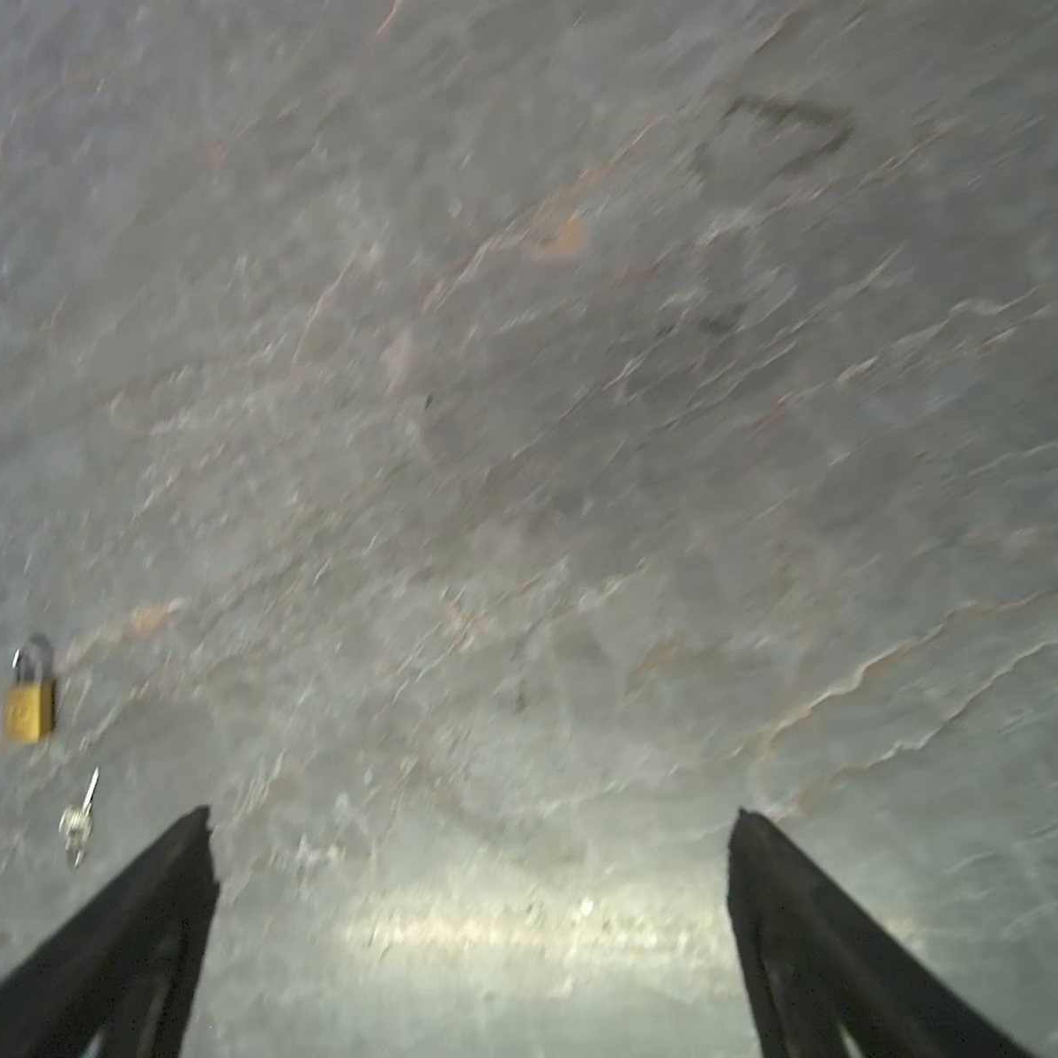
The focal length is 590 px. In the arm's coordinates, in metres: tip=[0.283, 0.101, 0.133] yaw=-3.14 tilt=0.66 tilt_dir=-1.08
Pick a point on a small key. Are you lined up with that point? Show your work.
Small key: at (75, 821)
Spot straight below the gripper: (585, 699)
Gap right in the picture ≈ -0.243 m
Gap up in the picture ≈ -0.068 m
Picture right, in the arm's axes = (cos(yaw), sin(yaw)) = (cos(-3.14), sin(-3.14)) = (-1.000, -0.002)
Picture up, in the arm's axes = (-sin(yaw), cos(yaw)) = (0.002, -1.000)
Move = gap right · picture right + gap up · picture up = -0.243 · (-1.000, -0.002) + (-0.068) · (0.002, -1.000) = (0.243, 0.068) m
Goal = tip + move = (0.283, 0.101) + (0.243, 0.068) = (0.526, 0.169) m
Length of the move = √(0.243² + 0.068²) = 0.252 m
Lined up (within 0.02 m)? 0.252 ≥ 0.02, so no
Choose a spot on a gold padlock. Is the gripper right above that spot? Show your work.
Gold padlock: at (28, 711)
Spot straight below the gripper: (585, 699)
Gap right in the picture ≈ -0.267 m
Gap up in the picture ≈ -0.020 m
Picture right, in the arm's axes = (cos(yaw), sin(yaw)) = (cos(-3.14), sin(-3.14)) = (-1.000, -0.002)
Picture up, in the arm's axes = (-sin(yaw), cos(yaw)) = (0.002, -1.000)
Move = gap right · picture right + gap up · picture up = -0.267 · (-1.000, -0.002) + (-0.020) · (0.002, -1.000) = (0.267, 0.021) m
Goal = tip + move = (0.283, 0.101) + (0.267, 0.021) = (0.550, 0.122) m
Length of the move = √(0.267² + 0.021²) = 0.268 m
Lined up (within 0.02 m)? 0.268 ≥ 0.02, so no
